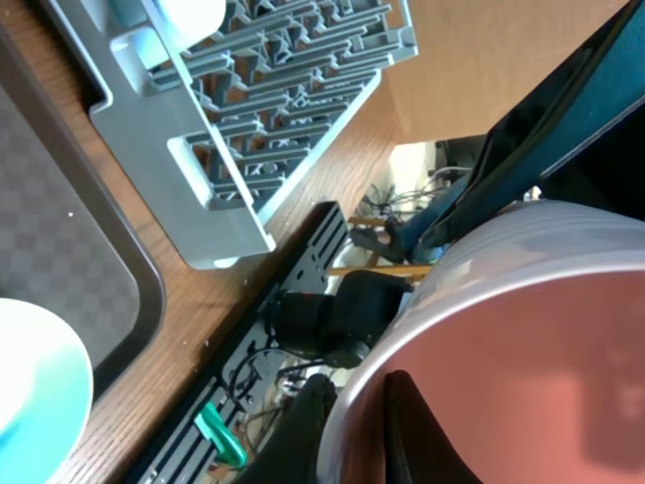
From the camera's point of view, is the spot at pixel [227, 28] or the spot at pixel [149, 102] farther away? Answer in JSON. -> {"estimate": "spot at pixel [227, 28]"}
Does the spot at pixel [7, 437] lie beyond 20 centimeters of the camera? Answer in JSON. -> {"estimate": true}
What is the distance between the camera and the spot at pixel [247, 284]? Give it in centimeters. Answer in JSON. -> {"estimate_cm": 48.0}
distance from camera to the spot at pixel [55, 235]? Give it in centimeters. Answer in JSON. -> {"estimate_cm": 30.8}
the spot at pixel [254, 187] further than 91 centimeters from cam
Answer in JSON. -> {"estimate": false}
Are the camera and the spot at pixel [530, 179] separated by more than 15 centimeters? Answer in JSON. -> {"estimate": false}
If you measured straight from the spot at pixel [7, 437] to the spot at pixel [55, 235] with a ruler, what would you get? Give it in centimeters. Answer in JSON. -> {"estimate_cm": 12.8}
